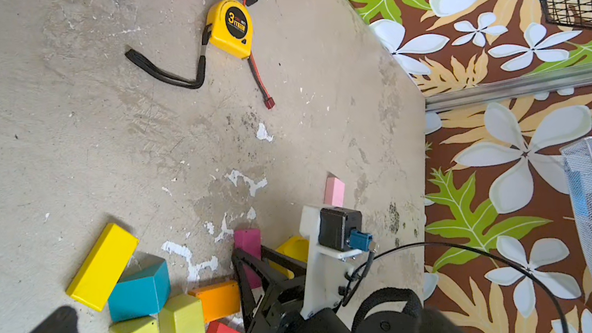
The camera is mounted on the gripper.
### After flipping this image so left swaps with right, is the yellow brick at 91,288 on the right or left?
Right.

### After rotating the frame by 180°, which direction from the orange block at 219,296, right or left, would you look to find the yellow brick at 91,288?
Right.

